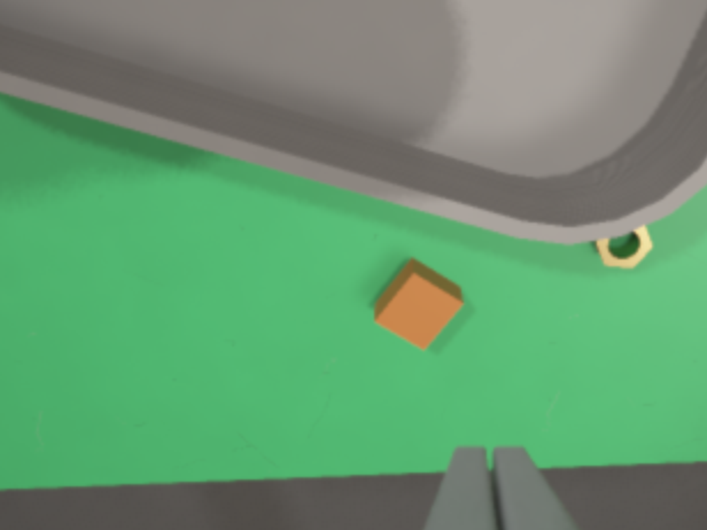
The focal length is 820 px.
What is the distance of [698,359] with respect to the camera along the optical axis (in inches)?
13.65

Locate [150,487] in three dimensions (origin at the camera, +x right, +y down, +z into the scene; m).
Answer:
(-0.329, 0.362, 1.415)

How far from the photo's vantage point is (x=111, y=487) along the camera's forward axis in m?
1.42

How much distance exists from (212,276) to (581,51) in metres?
0.17

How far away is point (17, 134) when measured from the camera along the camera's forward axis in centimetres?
30.7

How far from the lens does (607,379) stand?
1.158ft

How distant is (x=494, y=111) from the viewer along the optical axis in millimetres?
293

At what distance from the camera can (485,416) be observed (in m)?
0.36

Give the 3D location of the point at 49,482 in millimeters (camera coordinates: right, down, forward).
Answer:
(-134, 96, 387)

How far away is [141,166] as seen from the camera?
0.31 meters

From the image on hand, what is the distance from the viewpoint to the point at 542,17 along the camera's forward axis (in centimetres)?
27.6

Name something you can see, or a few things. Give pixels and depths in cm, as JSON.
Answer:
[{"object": "nut", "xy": [625, 251], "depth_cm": 31.7}, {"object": "block", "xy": [418, 304], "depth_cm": 32.2}]
